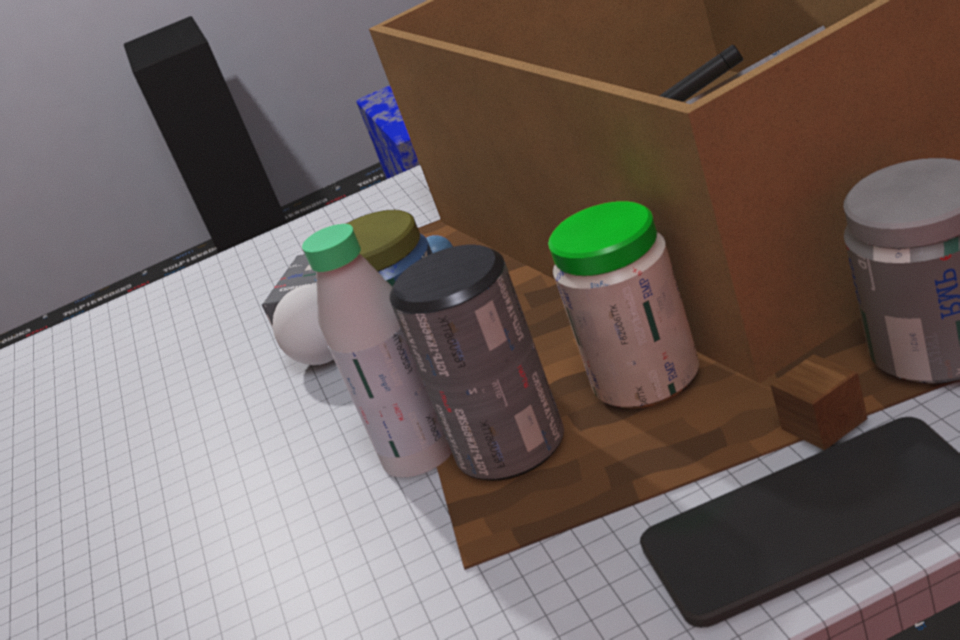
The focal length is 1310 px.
[request] Find the distance between the can @ [478, 361] and the block @ [819, 401]. [centimetres] Round it. Digits only.
[reply] 18
[request] What's the distance from my viewpoint to the phone @ [805, 521] in centimetres? Round it. Digits only.
[reply] 63
[request] Please give distance of the jar @ [623, 304] from the phone @ [805, 521]. [centimetres] Round it. Digits only.
[reply] 16
